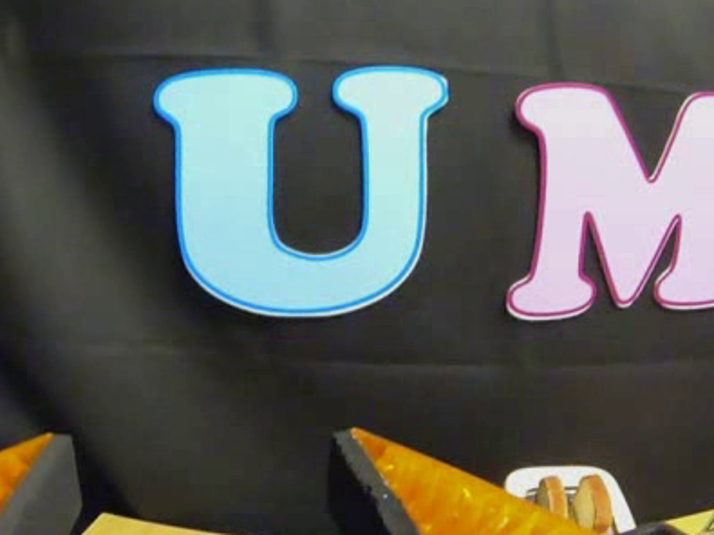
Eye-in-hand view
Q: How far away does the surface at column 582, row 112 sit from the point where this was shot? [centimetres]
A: 63.9
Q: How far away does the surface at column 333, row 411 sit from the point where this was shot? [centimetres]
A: 68.2
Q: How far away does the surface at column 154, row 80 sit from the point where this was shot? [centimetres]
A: 59.5
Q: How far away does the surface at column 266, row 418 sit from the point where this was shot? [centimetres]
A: 67.6
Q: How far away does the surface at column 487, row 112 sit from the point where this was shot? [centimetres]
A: 63.7
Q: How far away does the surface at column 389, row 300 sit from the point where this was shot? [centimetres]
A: 66.6
